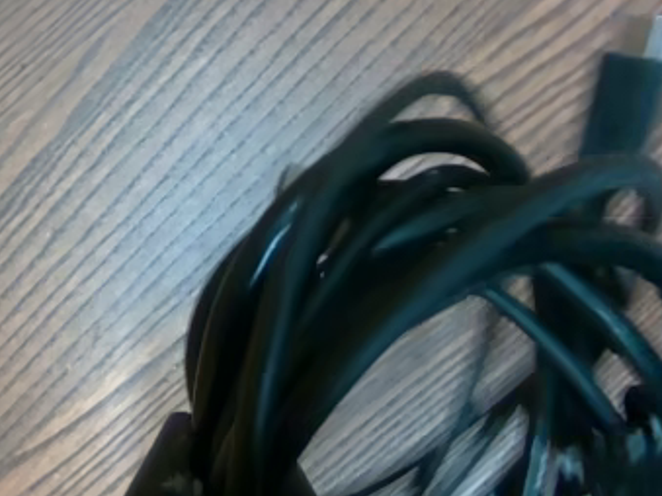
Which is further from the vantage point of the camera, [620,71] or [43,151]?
[620,71]

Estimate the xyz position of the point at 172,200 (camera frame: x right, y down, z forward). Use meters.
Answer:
(-0.071, -0.021, 0.278)

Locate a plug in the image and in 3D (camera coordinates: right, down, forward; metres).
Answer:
[639,65], at (0.137, -0.083, 0.306)

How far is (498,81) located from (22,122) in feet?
0.716

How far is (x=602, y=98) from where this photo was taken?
0.303 meters

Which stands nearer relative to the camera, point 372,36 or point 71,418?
point 71,418

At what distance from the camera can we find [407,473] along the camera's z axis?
0.284 m

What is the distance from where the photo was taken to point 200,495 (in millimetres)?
78

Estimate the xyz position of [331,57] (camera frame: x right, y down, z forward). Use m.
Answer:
(-0.001, -0.087, 0.290)

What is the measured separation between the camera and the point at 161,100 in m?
0.280

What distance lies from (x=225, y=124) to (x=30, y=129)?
0.296 feet

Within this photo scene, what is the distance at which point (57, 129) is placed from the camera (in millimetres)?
274

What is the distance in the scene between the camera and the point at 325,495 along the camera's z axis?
279mm

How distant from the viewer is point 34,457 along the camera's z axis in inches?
10.45

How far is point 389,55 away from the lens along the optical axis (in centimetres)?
29.3

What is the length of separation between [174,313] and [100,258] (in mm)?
41

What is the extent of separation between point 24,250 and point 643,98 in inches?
11.30

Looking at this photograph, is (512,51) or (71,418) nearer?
(71,418)
